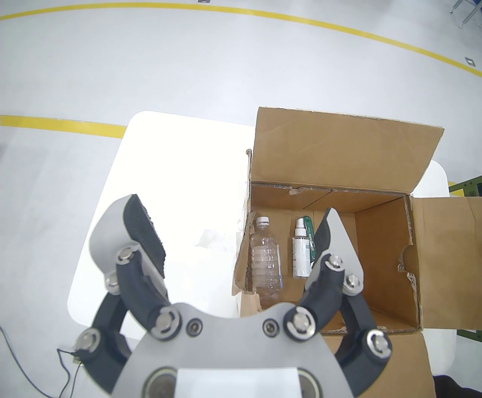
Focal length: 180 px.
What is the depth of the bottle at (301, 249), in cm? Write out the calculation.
Real size ≈ 13.5 cm
Endpoints: (301, 218), (302, 277)
Size in the image = √((302 − 301)² + (277 − 218)²) = 59 px
Distance from the camera = focal length × real size ÷ size in the image = 180 × 13.5 ÷ 59 = 41.2 cm
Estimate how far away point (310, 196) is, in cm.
36.6
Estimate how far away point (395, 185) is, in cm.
30.9
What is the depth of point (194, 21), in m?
1.485
